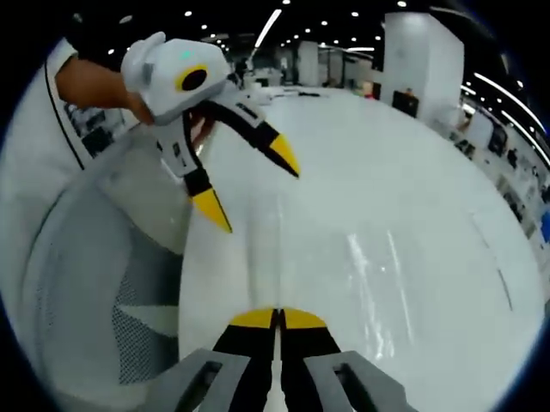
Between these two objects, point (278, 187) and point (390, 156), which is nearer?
point (278, 187)

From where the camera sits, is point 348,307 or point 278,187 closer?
point 348,307

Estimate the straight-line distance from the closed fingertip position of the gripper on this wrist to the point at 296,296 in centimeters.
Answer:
6.0

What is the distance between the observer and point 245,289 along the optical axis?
0.186 metres

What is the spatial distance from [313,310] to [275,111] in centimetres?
71.2

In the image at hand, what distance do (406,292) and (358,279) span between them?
7.1cm

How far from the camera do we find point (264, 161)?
359mm

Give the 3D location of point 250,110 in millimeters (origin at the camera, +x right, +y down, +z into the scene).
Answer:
(-24, -107, 155)

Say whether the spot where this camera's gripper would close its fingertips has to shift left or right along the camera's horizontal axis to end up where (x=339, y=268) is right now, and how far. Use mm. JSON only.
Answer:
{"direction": "right", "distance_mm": 65}

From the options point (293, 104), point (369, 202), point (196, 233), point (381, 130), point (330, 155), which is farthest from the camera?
point (293, 104)

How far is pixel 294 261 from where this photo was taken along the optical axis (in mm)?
209

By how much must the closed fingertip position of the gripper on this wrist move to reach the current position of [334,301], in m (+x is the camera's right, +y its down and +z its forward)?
(0.052, 0.034, 0.045)

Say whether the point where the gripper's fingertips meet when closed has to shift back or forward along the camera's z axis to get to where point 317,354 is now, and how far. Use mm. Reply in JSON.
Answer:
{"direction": "back", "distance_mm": 69}

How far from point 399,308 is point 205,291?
8.86 inches

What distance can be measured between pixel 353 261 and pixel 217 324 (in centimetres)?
17.1

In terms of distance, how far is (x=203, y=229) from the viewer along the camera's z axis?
0.800ft

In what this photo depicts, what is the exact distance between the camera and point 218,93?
14.0 cm

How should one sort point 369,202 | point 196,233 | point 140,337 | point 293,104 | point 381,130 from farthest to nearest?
point 293,104, point 381,130, point 369,202, point 196,233, point 140,337

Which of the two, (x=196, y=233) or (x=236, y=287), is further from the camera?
(x=196, y=233)

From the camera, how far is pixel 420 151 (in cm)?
43.5

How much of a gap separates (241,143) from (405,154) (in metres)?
0.464

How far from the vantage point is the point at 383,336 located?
0.138 m

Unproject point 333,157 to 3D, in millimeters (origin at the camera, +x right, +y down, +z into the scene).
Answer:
(129, -134, 368)

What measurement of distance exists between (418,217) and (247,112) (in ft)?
1.019

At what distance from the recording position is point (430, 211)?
0.832 ft

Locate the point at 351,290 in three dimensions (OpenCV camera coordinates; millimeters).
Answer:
(85, 80, 179)

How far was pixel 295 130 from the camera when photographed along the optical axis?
480 millimetres
